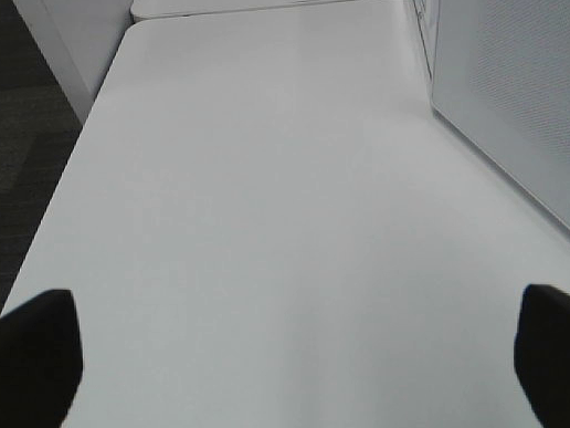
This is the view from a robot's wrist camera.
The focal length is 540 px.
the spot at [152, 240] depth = 46.6 cm
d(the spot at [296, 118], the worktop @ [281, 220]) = 13.2 cm
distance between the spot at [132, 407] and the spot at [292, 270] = 14.6 cm
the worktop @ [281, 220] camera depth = 46.2 cm
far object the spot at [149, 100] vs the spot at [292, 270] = the spot at [149, 100]
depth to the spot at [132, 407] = 37.4 cm
